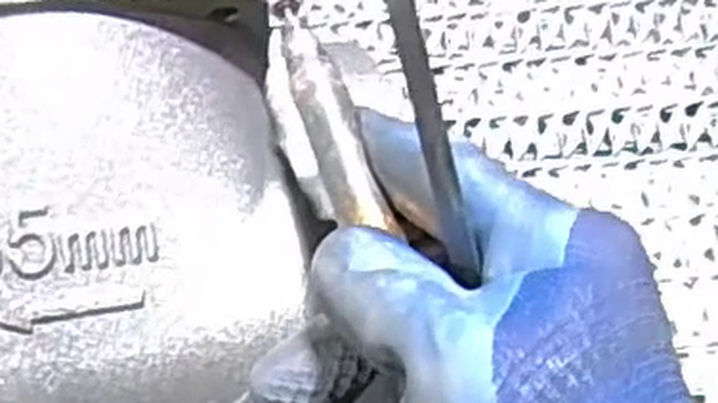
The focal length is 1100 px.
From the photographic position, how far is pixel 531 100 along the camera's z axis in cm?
53.5

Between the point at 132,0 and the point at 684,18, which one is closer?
the point at 132,0

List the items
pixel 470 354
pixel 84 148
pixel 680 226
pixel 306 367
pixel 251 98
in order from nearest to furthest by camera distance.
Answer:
pixel 470 354 → pixel 306 367 → pixel 84 148 → pixel 251 98 → pixel 680 226

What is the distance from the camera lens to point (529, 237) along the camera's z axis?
258mm

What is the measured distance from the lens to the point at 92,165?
0.327 meters

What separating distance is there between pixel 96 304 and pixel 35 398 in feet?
0.104

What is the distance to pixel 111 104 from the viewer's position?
0.330 m

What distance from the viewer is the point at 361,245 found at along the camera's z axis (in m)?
0.278

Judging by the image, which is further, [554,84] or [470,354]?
[554,84]

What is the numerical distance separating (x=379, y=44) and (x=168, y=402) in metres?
0.268

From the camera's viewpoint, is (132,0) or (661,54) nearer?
(132,0)

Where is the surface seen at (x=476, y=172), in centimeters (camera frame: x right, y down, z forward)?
(3.0, -0.7, 27.5)

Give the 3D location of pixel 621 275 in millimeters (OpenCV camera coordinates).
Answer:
(59, 17, 246)

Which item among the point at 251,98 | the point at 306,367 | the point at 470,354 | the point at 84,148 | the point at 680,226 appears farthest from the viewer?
the point at 680,226

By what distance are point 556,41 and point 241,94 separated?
0.236 m

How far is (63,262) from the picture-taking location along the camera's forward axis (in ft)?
1.066

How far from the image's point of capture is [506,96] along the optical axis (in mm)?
536

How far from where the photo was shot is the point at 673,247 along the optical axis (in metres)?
0.501

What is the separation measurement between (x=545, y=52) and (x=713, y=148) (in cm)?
9.4

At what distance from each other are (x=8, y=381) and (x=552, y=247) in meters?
0.167

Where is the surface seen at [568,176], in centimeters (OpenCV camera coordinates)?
(10.0, -1.2, 51.9)

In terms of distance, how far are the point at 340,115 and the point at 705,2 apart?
0.303 metres

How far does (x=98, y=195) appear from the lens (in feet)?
1.074
